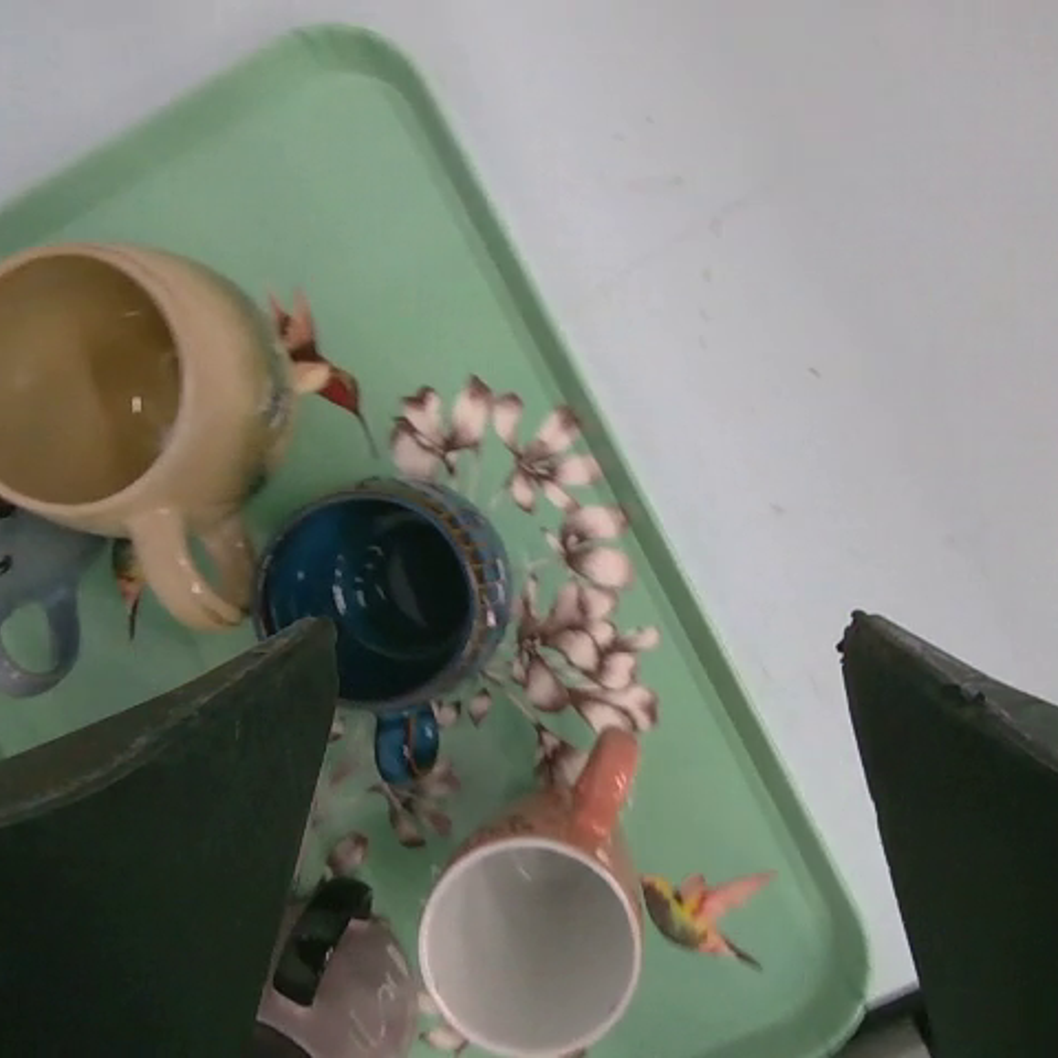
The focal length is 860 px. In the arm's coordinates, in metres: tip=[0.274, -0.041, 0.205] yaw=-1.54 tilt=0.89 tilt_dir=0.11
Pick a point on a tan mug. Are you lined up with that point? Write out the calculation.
Tan mug: at (115, 386)
Going straight down, the gripper lands at: (645, 580)
Offset right in the picture ≈ -0.201 m
Offset up in the picture ≈ 0.077 m
Picture right, in the arm's axes = (cos(yaw), sin(yaw)) = (cos(-1.54), sin(-1.54)) = (0.031, -1.000)
Picture up, in the arm's axes = (-sin(yaw), cos(yaw)) = (1.000, 0.031)
Move = offset right * picture right + offset up * picture up = -0.201 * (0.031, -1.000) + 0.077 * (1.000, 0.031) = (0.071, 0.203) m
Goal = tip + move = (0.274, -0.041) + (0.071, 0.203) = (0.345, 0.162) m
Distance to move = sqrt(0.071^2 + 0.203^2) = 0.215 m
Lined up (within 0.02 m)? 0.215 >= 0.02, so no
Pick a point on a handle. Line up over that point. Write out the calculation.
Handle: at (208, 607)
Going straight down, the gripper lands at: (645, 580)
Offset right in the picture ≈ -0.140 m
Offset up in the picture ≈ -0.004 m
Picture right, in the arm's axes = (cos(yaw), sin(yaw)) = (cos(-1.54), sin(-1.54)) = (0.031, -1.000)
Picture up, in the arm's axes = (-sin(yaw), cos(yaw)) = (1.000, 0.031)
Move = offset right * picture right + offset up * picture up = -0.140 * (0.031, -1.000) + (-0.004) * (1.000, 0.031) = (-0.008, 0.140) m
Goal = tip + move = (0.274, -0.041) + (-0.008, 0.140) = (0.266, 0.099) m
Distance to move = sqrt((-0.008)^2 + 0.140^2) = 0.140 m
Lined up to begin with (within 0.02 m)? 0.140 >= 0.02, so no
